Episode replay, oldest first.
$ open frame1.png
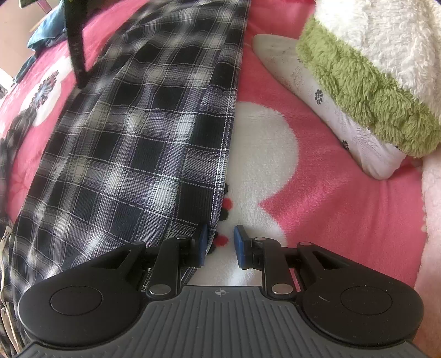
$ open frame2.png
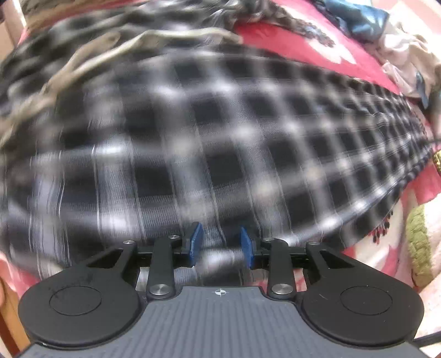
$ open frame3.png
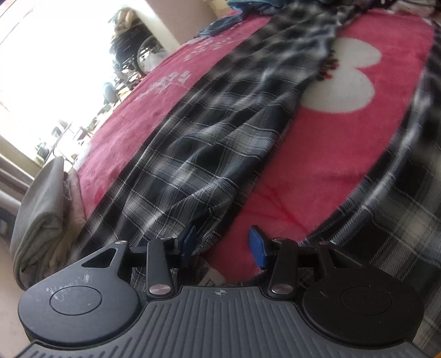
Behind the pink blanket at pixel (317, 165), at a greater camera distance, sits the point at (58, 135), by 1176mm.
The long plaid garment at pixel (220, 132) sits 213mm from the camera.
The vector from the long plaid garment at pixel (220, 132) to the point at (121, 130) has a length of 278mm.
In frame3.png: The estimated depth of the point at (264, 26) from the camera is 346mm.
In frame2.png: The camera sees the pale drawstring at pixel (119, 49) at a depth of 154mm.
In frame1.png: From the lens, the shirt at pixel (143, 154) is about 155mm away.
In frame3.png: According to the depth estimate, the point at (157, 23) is 1053mm from the camera.
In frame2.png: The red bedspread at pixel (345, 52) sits 322mm from the camera.
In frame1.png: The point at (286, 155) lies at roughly 151mm from the camera.
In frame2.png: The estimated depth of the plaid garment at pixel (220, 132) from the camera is 163mm.
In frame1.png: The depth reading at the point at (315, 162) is 148mm.
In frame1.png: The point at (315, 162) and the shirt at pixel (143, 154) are 137mm apart.
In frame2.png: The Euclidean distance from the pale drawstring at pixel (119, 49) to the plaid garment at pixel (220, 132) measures 139mm.
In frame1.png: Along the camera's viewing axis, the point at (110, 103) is 166mm out.
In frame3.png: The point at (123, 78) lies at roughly 1550mm from the camera.
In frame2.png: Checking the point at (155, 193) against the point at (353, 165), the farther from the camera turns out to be the point at (353, 165).
